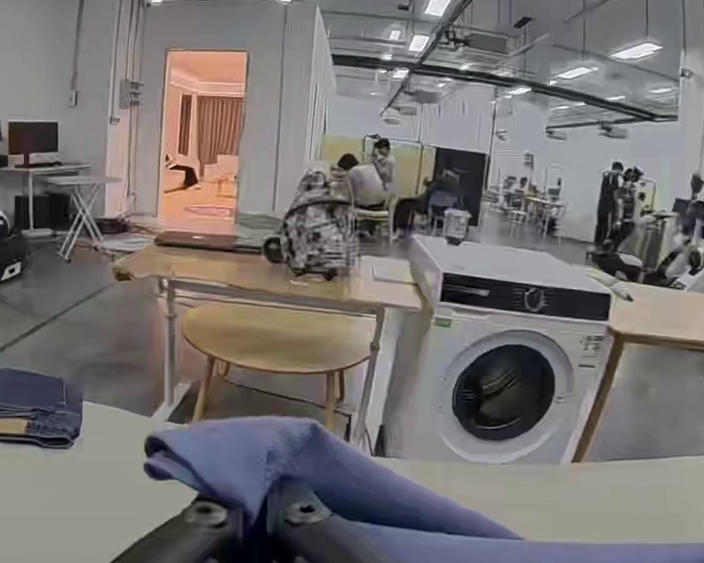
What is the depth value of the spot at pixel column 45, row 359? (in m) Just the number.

2.09

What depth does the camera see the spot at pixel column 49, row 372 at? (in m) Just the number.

1.98

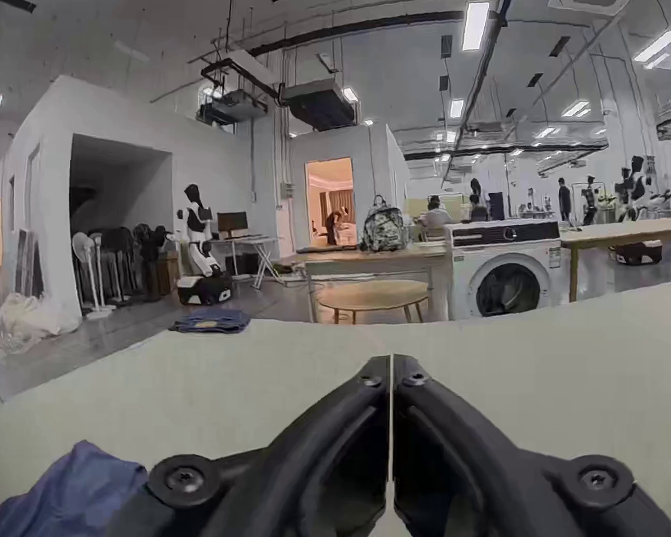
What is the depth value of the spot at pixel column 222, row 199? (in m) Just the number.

5.69

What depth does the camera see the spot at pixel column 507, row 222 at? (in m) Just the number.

1.29

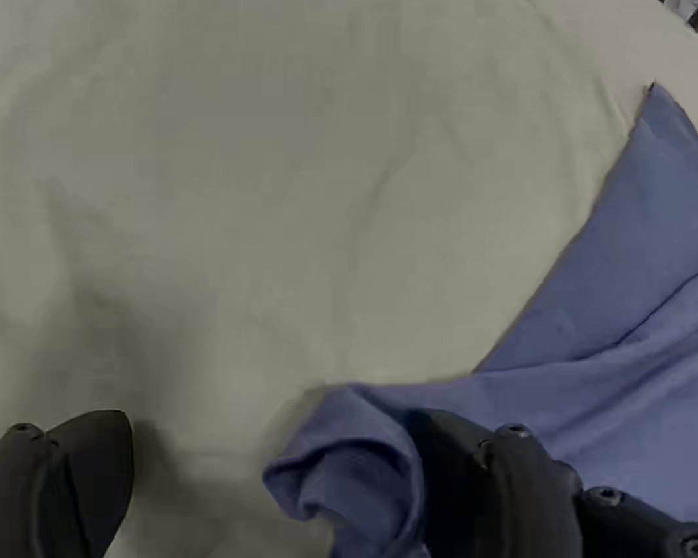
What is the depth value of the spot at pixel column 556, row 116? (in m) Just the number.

0.20

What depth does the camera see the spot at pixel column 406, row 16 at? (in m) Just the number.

0.19

